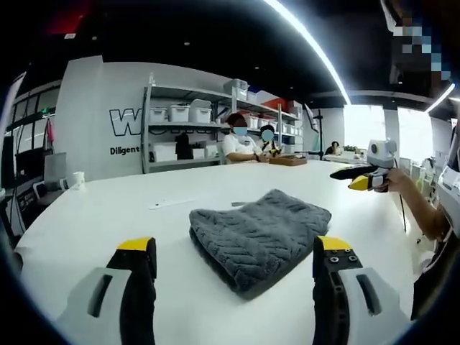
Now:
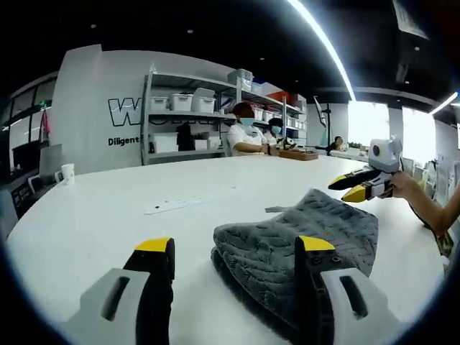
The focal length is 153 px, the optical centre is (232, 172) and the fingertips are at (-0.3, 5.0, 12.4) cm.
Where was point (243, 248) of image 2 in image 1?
[206, 223]
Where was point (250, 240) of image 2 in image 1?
[211, 218]
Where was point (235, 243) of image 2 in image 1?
[201, 220]
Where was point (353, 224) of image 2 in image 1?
[299, 215]
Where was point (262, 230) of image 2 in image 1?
[222, 214]
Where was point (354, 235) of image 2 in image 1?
[295, 222]
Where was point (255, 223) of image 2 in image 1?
[219, 210]
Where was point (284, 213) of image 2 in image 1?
[243, 206]
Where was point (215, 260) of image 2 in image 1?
[190, 233]
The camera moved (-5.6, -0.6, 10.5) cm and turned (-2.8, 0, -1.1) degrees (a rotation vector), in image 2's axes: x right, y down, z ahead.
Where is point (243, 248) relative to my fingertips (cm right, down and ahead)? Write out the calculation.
Match in image 1: (206, 223)
Lens distortion: too large to triangulate
Estimated depth ≈ 14.0 cm
Right of the camera ≈ 1.1 cm
Down from the camera ≈ 7.7 cm
Offset = (right, down, depth) - fingertips = (1.1, 7.7, 14.0) - (-0.3, 5.0, 12.4) = (1.4, 2.7, 1.6) cm
Between the fingers? no
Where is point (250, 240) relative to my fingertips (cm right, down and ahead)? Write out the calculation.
Match in image 1: (211, 218)
Lens distortion: small
Corrected for the turn = (211, 218) rotated by (2.8, 0, 1.1) degrees = (210, 210)
Disparity in x = 210 - 250 = -40 px
Pixels from centre = 210 - 232 = -22 px
Depth = (focal length · move right - pixels from centre · move ahead) / disparity = (153 · (-5.6) - (-22) · 10.5) / (-40) = (-856.8 - (-231)) / (-40) = -625.8 / (-40) = 15.6 cm
Right of the camera ≈ 2.0 cm
Down from the camera ≈ 7.6 cm
Offset = (right, down, depth) - fingertips = (2.0, 7.6, 15.6) - (-0.3, 5.0, 12.4) = (2.3, 2.6, 3.2) cm
Between the fingers? no
